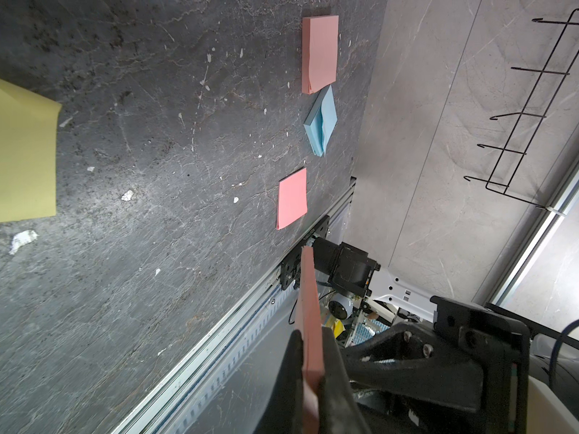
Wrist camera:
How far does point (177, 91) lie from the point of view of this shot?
176 mm.

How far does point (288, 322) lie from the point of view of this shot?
584 mm.

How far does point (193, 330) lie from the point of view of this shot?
284 mm.

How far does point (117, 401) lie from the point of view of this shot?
227 mm.

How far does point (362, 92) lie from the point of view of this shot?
529 mm.

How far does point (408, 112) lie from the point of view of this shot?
591 mm.

